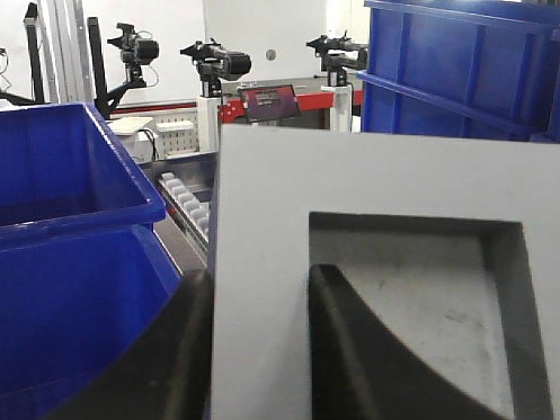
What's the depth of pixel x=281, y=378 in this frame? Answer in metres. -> 0.101
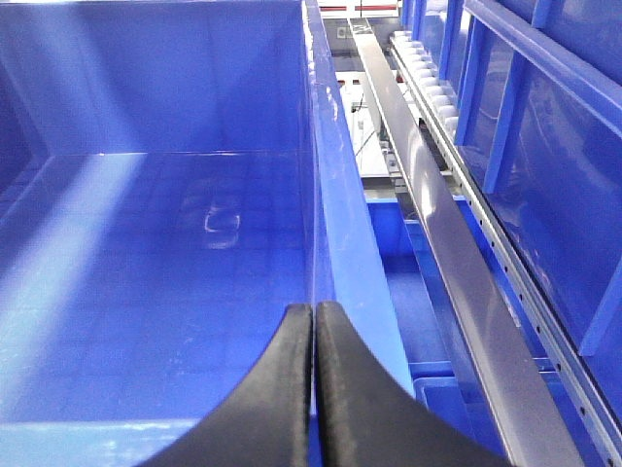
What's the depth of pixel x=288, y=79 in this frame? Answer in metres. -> 0.508
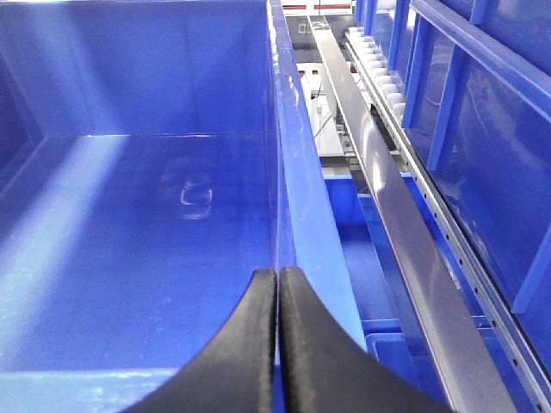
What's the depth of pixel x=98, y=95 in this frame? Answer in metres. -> 0.519
